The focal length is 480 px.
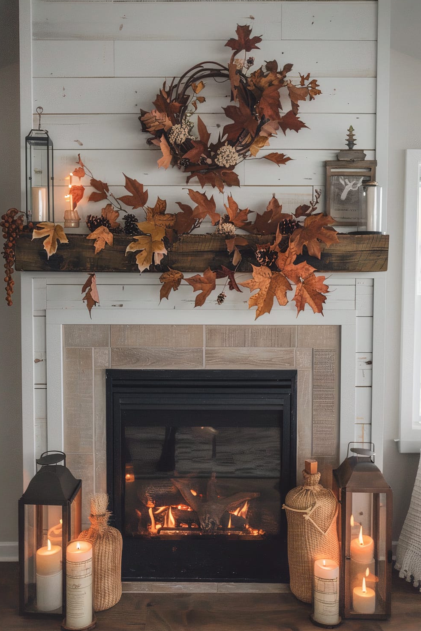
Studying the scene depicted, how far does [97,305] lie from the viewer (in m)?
1.94

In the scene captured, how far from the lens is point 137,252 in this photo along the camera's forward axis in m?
1.87

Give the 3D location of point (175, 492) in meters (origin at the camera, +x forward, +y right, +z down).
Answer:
(2.04, -0.15, 0.76)

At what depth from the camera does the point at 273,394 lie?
196 cm

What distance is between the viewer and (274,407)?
6.45 feet

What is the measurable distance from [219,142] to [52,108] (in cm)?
69

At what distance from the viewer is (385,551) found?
1.77m

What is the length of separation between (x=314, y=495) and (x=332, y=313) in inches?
28.4

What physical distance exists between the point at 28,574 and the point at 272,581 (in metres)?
0.97

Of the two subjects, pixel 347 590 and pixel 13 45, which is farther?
pixel 13 45

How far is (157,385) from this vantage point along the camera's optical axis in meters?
1.96

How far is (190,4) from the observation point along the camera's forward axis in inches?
74.6

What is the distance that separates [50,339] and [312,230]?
3.70 feet

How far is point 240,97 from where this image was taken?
6.09ft

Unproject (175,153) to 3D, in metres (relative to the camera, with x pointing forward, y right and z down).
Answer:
(1.88, -0.14, -0.64)

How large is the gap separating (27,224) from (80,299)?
354 mm

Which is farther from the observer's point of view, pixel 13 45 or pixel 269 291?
pixel 13 45

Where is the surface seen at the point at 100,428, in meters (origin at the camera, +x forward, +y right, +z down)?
(1.98, -0.45, 0.47)

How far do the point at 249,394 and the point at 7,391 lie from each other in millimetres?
1164

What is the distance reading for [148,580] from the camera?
1.99 m
